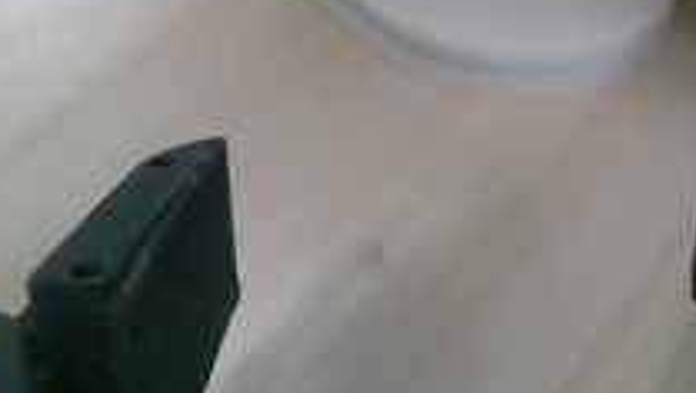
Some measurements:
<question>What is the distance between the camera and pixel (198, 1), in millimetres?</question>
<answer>174</answer>
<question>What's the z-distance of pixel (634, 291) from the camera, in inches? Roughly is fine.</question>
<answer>6</answer>
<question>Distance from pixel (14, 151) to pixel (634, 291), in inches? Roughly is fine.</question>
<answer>5</answer>
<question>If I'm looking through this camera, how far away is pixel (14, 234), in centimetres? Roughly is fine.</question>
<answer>14</answer>
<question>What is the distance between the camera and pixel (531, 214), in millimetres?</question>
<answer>151</answer>
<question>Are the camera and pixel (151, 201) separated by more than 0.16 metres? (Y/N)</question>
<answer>N</answer>
